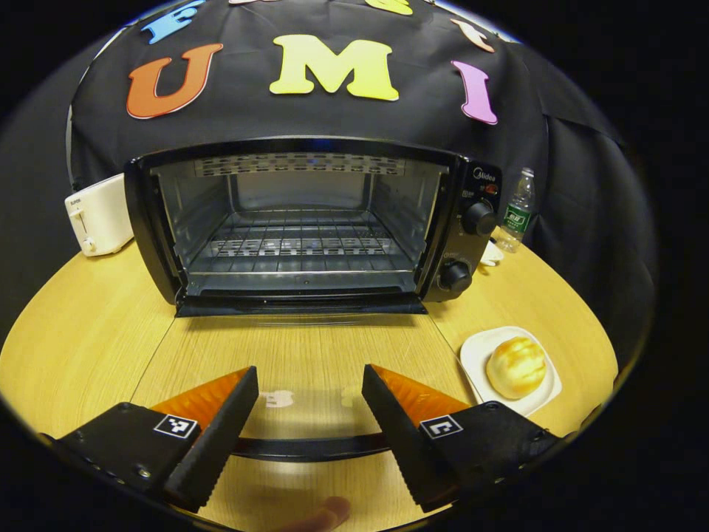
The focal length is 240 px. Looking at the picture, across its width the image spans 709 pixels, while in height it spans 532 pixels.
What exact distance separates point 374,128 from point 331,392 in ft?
1.969

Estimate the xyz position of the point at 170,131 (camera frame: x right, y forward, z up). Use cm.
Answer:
(-43.2, 35.8, 39.3)

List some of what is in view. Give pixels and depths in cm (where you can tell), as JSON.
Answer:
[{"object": "counter", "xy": [81, 332]}, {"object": "bun", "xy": [515, 367]}, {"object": "white plate", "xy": [480, 355], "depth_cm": 20.9}]

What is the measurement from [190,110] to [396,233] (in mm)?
588

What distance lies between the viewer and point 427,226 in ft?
0.676

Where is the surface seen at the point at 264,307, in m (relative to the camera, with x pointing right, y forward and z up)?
(-0.086, 0.210, -0.045)

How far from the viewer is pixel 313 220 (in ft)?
1.194

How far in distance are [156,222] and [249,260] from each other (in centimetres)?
12.3

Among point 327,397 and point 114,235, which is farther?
point 114,235

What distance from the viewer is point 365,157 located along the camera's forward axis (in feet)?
0.514

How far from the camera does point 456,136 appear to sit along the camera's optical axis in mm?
536

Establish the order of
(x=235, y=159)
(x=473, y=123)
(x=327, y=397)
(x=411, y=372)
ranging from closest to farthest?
(x=235, y=159)
(x=327, y=397)
(x=411, y=372)
(x=473, y=123)

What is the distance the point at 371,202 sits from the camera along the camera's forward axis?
40.3 centimetres

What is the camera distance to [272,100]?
1.316 feet

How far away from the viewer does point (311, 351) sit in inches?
7.93

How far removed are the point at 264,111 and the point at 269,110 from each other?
0.041 ft

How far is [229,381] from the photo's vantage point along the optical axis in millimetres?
106

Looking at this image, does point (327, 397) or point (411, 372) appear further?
point (411, 372)
